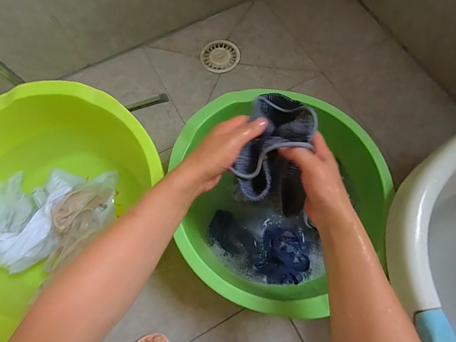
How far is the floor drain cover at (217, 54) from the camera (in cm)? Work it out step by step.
Edges: (199, 56), (240, 56)
True size ≈ 11.6 cm
Apparent size = 240 - 199 = 41 px
Focal length ≈ 260 px
Depth = focal length × true size / apparent size = 260 × 11.6 / 41 = 73.6 cm
